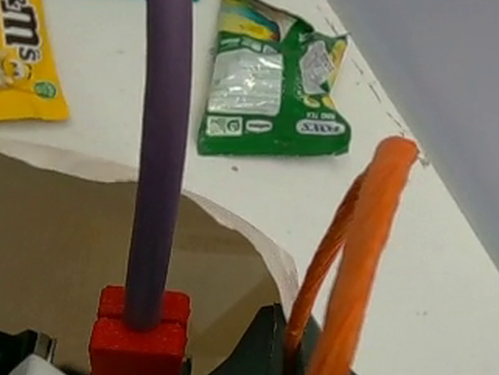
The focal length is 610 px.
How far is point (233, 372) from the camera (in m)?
0.100
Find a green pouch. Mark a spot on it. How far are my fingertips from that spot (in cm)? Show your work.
Where the fingertips would meet: at (286, 309), depth ≈ 14.9 cm
Green pouch: at (271, 108), depth ≈ 49.8 cm
Ahead = object depth - fingertip depth = 49.8 - 14.9 = 34.9 cm
Right of the fingertips ≈ -1.6 cm
Down from the fingertips ≈ -12.1 cm
Distance = sqrt(ahead^2 + right^2 + down^2) = sqrt(34.9^2 + (-1.6)^2 + (-12.1)^2) = 37.0 cm
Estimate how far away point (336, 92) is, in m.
0.592
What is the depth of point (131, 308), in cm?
11.6
